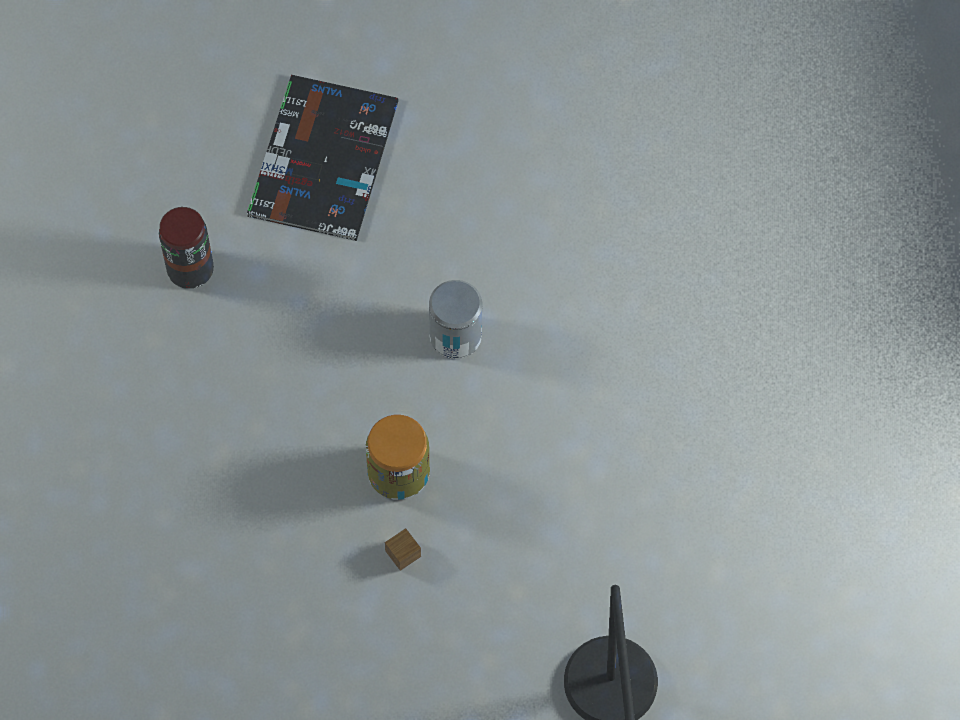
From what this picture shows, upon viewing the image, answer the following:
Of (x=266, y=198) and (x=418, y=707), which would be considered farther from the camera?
(x=266, y=198)

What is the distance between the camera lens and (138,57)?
3.885 m

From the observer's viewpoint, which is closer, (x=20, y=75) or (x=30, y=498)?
(x=30, y=498)

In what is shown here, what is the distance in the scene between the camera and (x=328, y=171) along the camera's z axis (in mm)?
3794

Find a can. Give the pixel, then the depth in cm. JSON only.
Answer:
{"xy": [455, 319], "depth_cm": 358.7}

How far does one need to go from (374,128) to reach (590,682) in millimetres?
901

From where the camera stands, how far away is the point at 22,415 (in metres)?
3.640

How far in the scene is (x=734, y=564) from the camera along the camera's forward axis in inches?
140.05

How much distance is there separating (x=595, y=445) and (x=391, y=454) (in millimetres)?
309

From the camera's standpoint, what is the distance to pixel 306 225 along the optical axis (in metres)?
3.757

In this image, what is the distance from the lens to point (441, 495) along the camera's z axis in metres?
3.596

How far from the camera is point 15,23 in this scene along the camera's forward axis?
3.908m

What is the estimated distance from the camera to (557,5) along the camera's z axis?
154.70 inches

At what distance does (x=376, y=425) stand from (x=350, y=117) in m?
0.548

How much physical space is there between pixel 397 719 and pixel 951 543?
0.798 meters

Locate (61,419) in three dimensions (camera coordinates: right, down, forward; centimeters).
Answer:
(-58.5, 8.3, 363.8)

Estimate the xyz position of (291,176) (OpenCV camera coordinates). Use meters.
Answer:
(-0.275, -0.267, 3.790)
